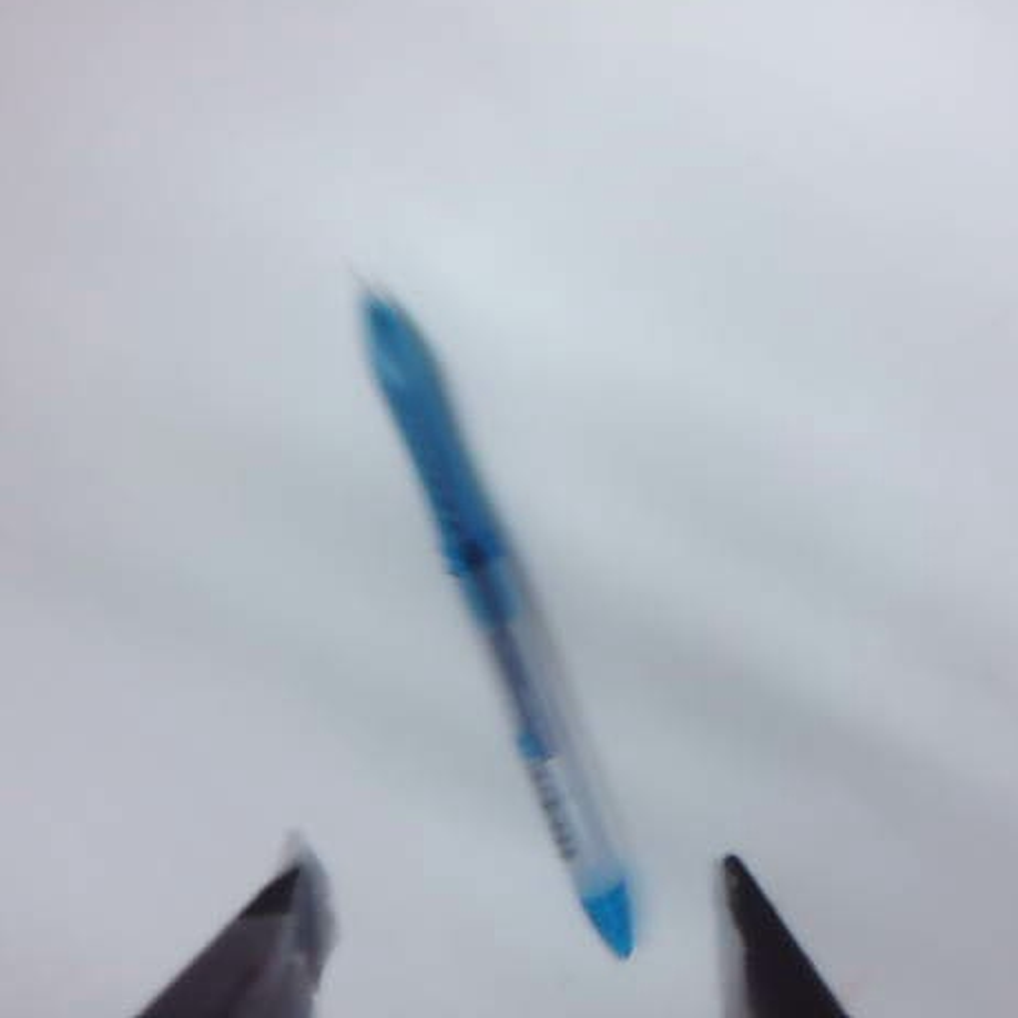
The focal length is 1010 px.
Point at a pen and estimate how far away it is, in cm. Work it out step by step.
Position in the image: (475, 551)
Endpoints: (377, 294), (629, 953)
Size in the image = sqrt((629 - 377)**2 + (953 - 294)**2) = 706 px
Actual size ~ 14.1 cm
Distance = focal length * actual size / size in the image = 1010 * 14.1 / 706 = 20.2 cm
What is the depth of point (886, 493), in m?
0.187
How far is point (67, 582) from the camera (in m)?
0.205
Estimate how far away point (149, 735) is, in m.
0.211
